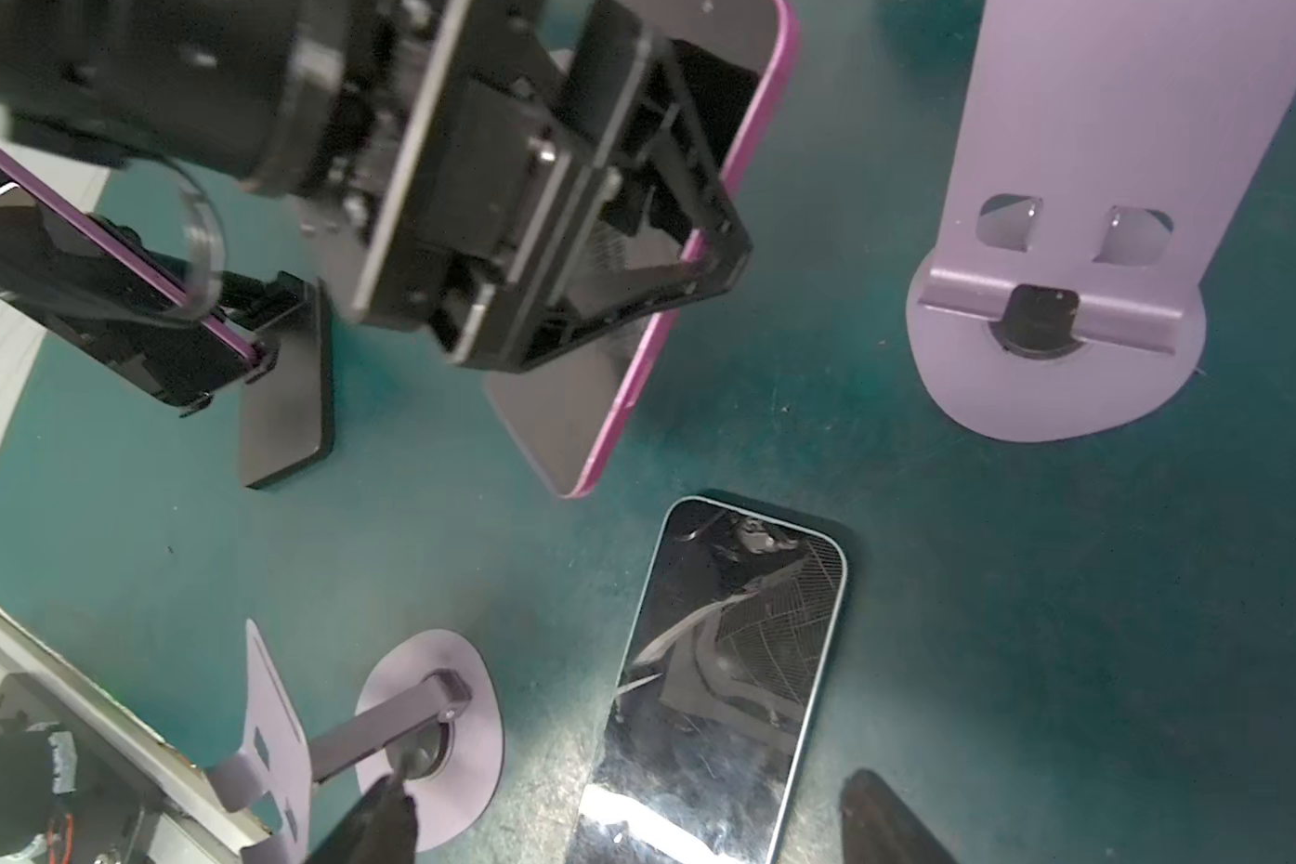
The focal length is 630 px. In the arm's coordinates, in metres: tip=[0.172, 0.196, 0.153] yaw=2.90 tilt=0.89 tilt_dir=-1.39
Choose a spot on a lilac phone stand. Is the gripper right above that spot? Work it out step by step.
Lilac phone stand: at (1155, 19)
Where the gripper would land: (801, 733)
Offset right in the image ≈ 0.103 m
Offset up in the image ≈ 0.135 m
Image right, in the arm's axes = (cos(yaw), sin(yaw)) = (cos(2.90), sin(2.90)) = (-0.971, 0.239)
Image up, in the arm's axes = (-sin(yaw), cos(yaw)) = (-0.239, -0.971)
Move = offset right × image right + offset up × image up = 0.103 × (-0.971, 0.239) + 0.135 × (-0.239, -0.971) = (-0.132, -0.106) m
Goal = tip + move = (0.172, 0.196) + (-0.132, -0.106) = (0.040, 0.090) m
Distance to move = √((-0.132)² + (-0.106)²) = 0.169 m
Lined up (within 0.02 m)? 0.169 ≥ 0.02, so no
